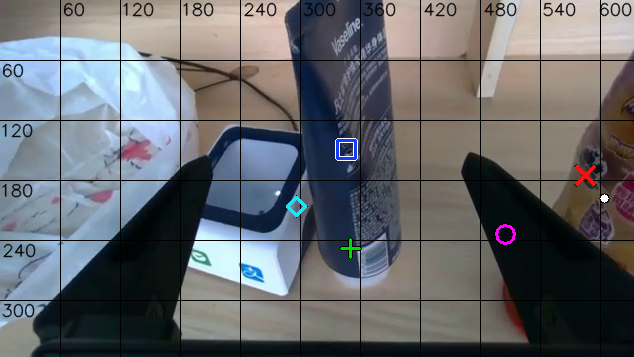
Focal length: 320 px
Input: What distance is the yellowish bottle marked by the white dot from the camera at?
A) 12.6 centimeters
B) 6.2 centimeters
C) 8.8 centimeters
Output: A
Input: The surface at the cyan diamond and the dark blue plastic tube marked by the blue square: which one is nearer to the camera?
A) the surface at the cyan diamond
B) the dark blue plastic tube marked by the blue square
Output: B
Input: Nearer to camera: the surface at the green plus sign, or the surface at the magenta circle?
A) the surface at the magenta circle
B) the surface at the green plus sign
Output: A
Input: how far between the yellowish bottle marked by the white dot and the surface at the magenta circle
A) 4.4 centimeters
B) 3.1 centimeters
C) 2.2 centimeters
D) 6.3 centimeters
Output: D
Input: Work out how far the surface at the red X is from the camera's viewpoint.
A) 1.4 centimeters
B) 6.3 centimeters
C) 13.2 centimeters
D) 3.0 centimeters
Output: C
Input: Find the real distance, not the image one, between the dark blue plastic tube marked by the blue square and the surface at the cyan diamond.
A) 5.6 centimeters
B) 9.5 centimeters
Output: B
